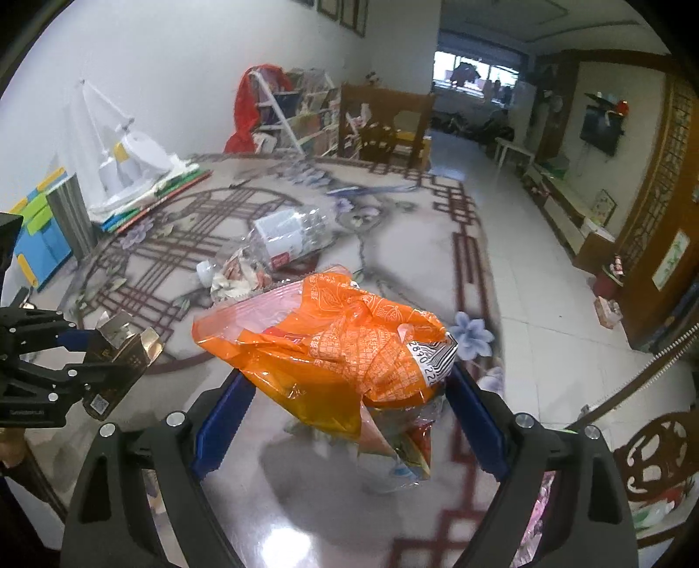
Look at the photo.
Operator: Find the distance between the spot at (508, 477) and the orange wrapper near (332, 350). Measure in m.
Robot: 0.074
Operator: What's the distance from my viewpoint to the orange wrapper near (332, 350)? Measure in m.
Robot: 0.098
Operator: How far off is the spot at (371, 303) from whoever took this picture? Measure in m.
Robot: 0.121
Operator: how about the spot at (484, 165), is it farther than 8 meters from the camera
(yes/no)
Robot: no
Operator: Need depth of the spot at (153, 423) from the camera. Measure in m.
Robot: 0.178
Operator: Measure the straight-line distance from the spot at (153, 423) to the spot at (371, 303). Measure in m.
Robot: 0.231
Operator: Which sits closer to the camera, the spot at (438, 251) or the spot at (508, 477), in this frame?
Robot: spot at (508, 477)
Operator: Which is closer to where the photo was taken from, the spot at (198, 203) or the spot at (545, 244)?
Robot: spot at (198, 203)
